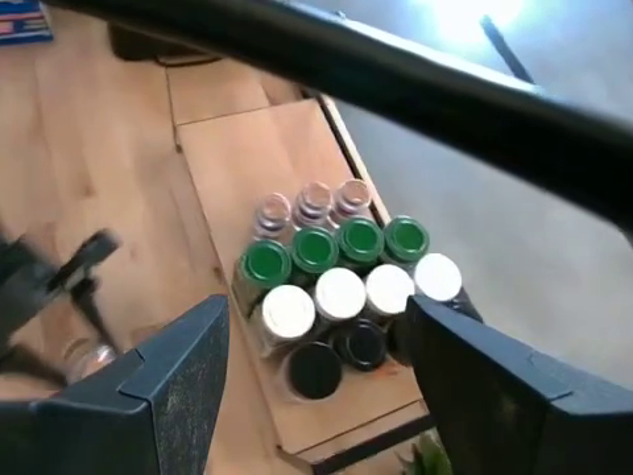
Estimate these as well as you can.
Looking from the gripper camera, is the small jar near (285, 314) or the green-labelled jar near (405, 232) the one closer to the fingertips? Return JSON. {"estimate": "small jar"}
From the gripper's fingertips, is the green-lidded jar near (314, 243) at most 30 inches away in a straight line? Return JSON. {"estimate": true}
